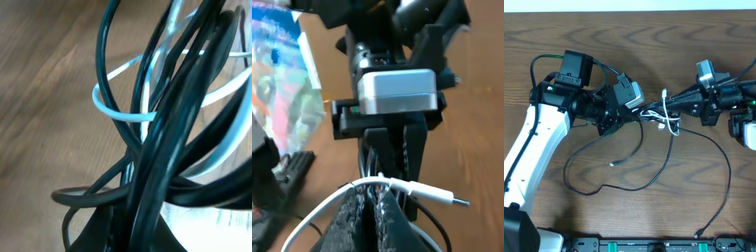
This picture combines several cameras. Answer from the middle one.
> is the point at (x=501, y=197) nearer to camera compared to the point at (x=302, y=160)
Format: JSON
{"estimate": true}
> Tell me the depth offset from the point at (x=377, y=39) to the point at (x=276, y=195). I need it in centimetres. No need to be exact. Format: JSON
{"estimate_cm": 24}
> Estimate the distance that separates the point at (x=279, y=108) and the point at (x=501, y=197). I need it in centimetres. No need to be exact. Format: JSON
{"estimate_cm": 93}
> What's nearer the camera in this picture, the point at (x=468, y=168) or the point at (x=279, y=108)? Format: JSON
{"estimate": "point at (x=468, y=168)"}
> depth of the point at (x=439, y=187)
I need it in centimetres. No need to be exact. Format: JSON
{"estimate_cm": 47}
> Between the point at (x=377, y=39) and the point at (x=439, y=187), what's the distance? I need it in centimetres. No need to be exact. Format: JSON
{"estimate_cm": 35}
